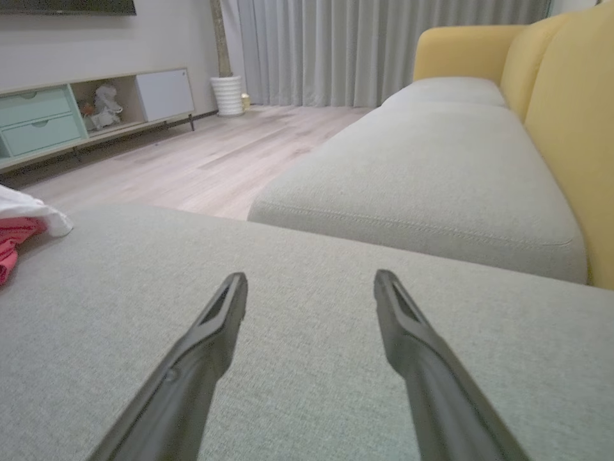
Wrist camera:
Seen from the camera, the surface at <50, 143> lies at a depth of 1.86 m.
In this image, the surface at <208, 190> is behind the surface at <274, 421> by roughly 1.41 m.
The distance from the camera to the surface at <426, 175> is 0.57 m.
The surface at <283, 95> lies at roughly 3.95 m from the camera.
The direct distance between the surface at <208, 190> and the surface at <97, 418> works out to 1.48 m.
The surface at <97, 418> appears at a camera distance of 0.18 m.
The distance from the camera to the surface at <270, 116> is 3.34 m.
